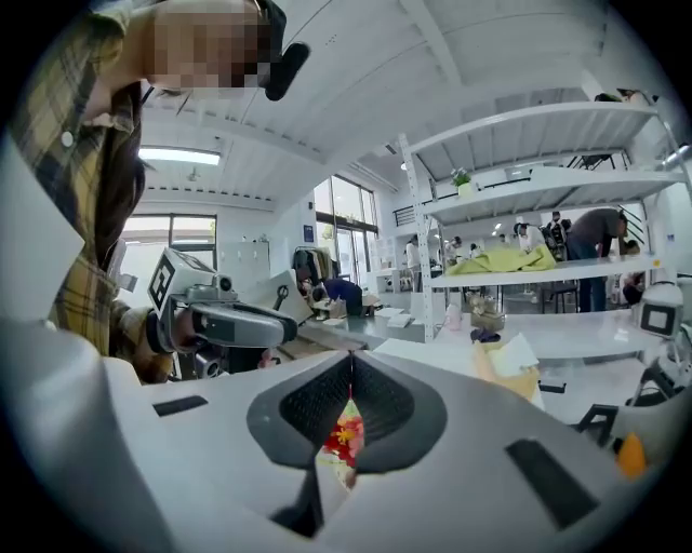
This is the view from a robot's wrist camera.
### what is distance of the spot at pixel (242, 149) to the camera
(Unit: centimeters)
Approximately 172 centimeters

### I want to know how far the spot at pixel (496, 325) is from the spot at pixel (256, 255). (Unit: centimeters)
Approximately 350 centimeters

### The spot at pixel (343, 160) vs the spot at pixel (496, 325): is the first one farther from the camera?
Yes

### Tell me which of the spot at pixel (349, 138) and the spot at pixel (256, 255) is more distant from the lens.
The spot at pixel (256, 255)

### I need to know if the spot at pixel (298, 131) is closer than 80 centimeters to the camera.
No

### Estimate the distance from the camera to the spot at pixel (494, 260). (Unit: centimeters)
Approximately 75 centimeters

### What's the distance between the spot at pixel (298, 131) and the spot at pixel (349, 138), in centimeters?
Approximately 68 centimeters

